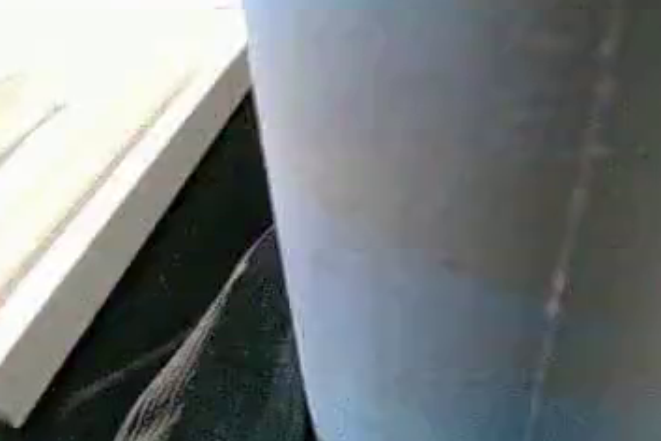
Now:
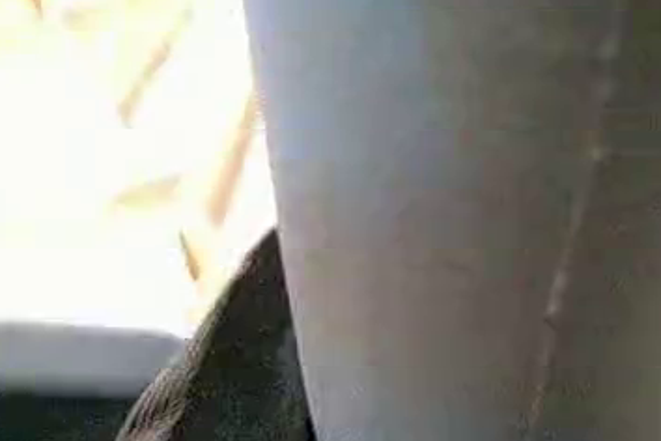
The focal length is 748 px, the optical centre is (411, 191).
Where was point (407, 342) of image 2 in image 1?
moved
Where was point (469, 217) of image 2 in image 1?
moved
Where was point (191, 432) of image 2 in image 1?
on the gripper
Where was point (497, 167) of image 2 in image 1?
moved
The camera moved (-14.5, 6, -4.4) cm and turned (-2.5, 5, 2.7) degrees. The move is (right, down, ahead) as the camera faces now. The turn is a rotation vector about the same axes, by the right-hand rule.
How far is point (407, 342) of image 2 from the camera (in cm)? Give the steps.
In image 1: it moved, so can't triangulate
Depth by eye: about 5.7 cm
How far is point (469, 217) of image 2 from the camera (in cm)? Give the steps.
In image 1: it moved, so can't triangulate
Depth by eye: about 4.8 cm
